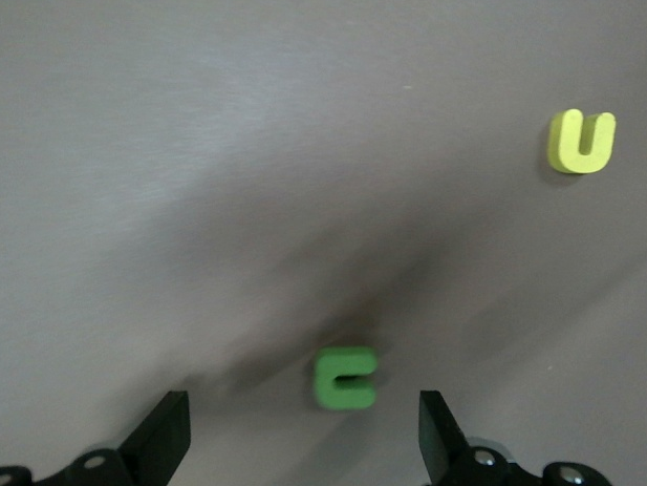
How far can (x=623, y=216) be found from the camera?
171mm

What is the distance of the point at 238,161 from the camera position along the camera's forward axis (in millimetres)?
151

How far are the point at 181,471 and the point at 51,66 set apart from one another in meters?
0.159

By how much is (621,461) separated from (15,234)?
27.6 cm

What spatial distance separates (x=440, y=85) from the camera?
0.155m

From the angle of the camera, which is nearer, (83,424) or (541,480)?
(541,480)

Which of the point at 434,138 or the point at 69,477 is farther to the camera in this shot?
the point at 434,138

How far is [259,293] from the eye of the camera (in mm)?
158

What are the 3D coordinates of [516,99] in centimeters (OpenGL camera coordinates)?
(7.6, 5.7, -15.9)

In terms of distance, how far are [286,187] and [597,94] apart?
13.2 cm

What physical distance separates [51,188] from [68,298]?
1.59 inches

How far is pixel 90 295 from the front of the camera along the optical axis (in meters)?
0.151

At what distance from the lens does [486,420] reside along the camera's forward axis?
0.581ft

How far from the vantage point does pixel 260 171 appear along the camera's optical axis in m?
0.152

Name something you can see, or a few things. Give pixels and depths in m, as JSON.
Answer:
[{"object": "dark green letter", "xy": [346, 378], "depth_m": 0.165}]

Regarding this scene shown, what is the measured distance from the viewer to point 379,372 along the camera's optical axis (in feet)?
0.552

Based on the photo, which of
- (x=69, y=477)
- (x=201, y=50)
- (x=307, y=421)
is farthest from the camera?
(x=307, y=421)

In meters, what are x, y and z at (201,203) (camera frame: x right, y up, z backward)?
(-0.045, 0.015, -0.151)
